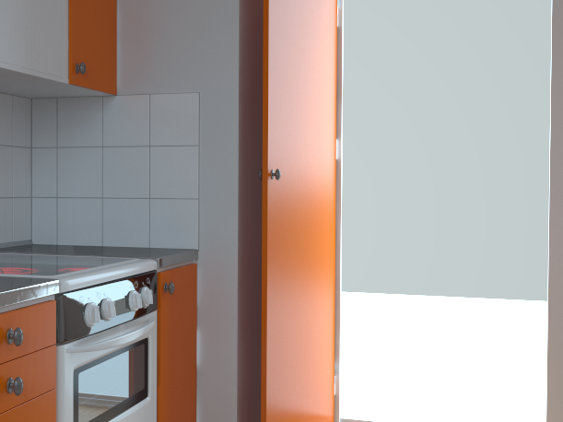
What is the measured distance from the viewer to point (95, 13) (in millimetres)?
2729

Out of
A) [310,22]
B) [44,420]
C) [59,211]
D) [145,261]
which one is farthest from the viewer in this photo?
[310,22]

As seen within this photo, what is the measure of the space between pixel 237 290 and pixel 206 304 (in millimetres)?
123

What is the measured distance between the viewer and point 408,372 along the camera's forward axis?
383 inches

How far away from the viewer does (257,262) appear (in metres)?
3.07

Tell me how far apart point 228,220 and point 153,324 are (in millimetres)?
580

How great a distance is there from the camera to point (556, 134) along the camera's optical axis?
341cm

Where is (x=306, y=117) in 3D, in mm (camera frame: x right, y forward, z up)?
(94, 3179, 362)

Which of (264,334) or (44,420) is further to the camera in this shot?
(264,334)

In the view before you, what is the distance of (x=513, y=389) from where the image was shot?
29.7ft

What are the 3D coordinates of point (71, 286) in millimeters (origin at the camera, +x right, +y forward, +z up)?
(-513, 1961, -184)

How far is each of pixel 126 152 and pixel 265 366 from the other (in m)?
0.90

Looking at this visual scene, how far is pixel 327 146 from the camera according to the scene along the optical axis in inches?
137

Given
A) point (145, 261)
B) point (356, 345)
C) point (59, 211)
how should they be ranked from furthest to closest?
point (356, 345)
point (59, 211)
point (145, 261)

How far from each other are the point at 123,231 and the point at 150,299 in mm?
617

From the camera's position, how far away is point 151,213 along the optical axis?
2.89m

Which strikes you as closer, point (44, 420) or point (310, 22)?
point (44, 420)

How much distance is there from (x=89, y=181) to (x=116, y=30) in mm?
555

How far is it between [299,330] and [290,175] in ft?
1.96

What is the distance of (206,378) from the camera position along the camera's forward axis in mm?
2864

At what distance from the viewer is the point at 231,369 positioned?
9.32ft

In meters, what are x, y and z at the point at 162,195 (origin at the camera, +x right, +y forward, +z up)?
(-0.42, 2.88, 0.05)

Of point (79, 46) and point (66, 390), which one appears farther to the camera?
point (79, 46)
